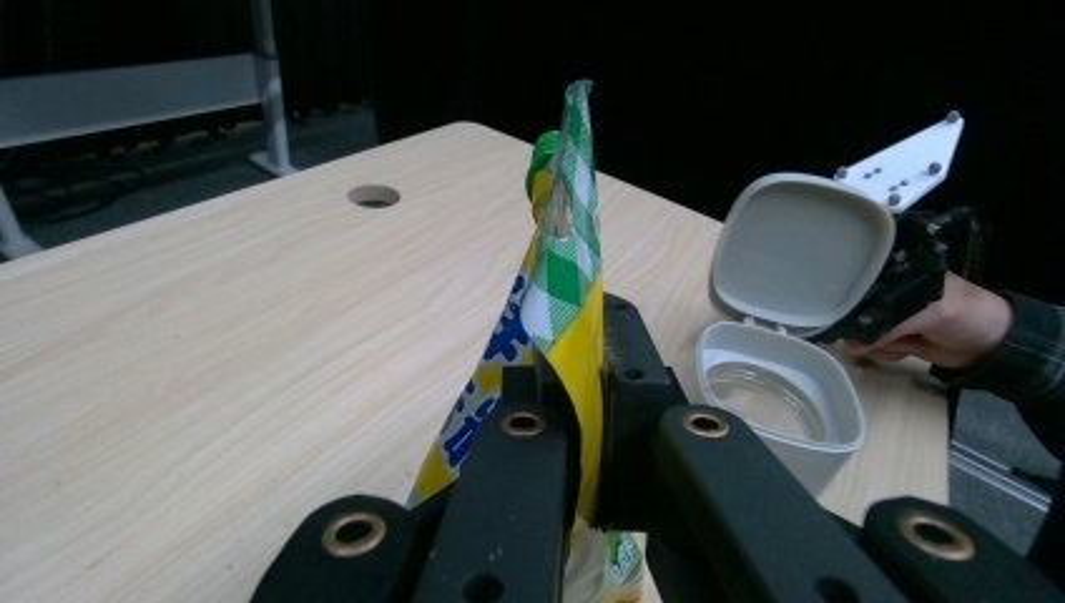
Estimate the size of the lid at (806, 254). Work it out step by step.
Actual size ≈ 7.7 cm
Endpoints: (724, 224), (873, 279)
Size in the image = √((873 - 724)² + (279 - 224)²) = 159 px
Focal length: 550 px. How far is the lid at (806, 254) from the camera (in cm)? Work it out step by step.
Depth = focal length × actual size / size in the image = 550 × 7.7 / 159 = 26.6 cm
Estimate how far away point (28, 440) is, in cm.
27.8
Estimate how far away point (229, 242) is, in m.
0.440
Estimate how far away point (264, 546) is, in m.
0.256
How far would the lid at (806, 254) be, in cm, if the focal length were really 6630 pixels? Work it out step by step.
Depth = focal length × actual size / size in the image = 6630 × 7.7 / 159 = 321.1 cm
